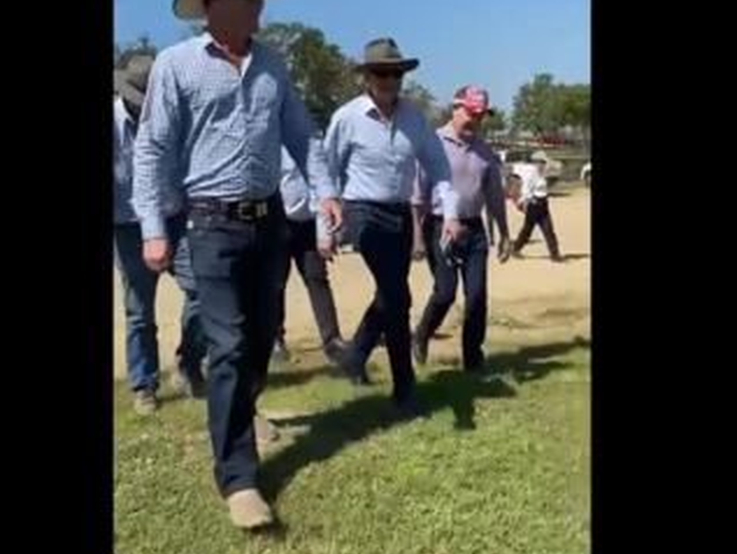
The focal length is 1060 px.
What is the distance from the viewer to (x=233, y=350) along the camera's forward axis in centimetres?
294

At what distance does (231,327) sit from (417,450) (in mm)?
1178

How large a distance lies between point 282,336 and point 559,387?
1.44 m

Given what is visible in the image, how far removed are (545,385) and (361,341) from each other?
0.97m

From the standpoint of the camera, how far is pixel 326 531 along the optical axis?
3.01 meters

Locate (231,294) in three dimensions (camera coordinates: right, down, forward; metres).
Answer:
(-0.38, 0.05, 2.96)

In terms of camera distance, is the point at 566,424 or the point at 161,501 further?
the point at 566,424

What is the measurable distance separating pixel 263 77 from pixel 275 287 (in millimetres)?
616

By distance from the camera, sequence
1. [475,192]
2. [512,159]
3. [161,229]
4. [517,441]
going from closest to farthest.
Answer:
[161,229] → [517,441] → [475,192] → [512,159]

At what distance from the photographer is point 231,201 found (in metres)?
2.98

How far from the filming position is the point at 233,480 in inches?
118

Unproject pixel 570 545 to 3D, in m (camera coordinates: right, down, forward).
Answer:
(0.56, 0.75, 3.00)

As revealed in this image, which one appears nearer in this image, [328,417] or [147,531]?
[147,531]

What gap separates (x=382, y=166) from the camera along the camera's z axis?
4.38 meters

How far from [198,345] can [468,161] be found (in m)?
1.62

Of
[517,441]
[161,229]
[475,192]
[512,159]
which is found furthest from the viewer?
[512,159]

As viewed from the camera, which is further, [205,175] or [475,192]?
[475,192]

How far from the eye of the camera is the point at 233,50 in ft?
9.87

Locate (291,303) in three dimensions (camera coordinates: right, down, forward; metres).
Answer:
(-0.53, 0.18, 7.29)

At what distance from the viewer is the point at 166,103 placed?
2.97 m

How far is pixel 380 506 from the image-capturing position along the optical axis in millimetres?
3244

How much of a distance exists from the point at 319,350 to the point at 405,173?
180cm

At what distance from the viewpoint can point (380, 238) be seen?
4.41 metres
